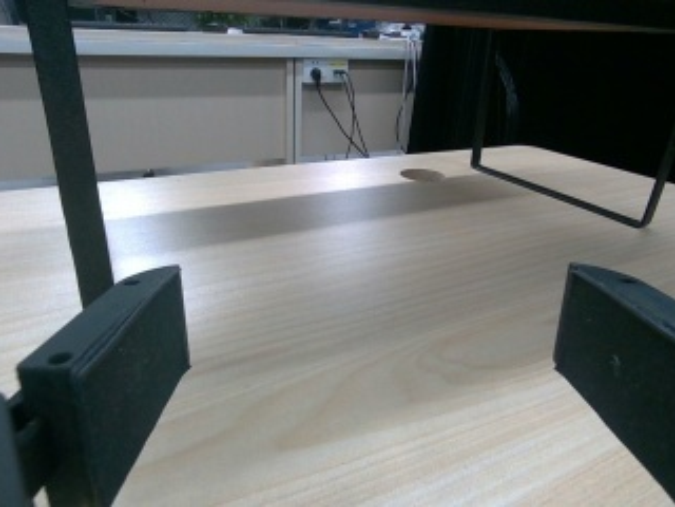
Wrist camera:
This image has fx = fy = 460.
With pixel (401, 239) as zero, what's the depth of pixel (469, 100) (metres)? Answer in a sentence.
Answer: Taking pixel (401, 239) as the reference, pixel (469, 100) is farther away by 0.846 m.
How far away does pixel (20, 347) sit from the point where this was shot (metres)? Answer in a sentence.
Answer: The z-distance from the camera to pixel (20, 347) is 0.246 m.
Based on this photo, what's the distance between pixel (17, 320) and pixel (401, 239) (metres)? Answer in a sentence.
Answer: The distance separating pixel (17, 320) and pixel (401, 239) is roughly 0.289 m.
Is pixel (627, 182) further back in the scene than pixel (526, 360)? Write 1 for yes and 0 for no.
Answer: 1
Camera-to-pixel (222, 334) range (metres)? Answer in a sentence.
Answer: The depth at pixel (222, 334) is 0.263 m.
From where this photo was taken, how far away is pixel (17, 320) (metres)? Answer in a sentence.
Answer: Pixel (17, 320) has a depth from the camera of 0.269 m.
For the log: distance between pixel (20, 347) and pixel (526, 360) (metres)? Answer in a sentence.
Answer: The direct distance between pixel (20, 347) and pixel (526, 360) works out to 0.278 m.
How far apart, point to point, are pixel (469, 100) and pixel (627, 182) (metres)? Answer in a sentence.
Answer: Measured point to point, pixel (469, 100) and pixel (627, 182) are 0.715 m apart.
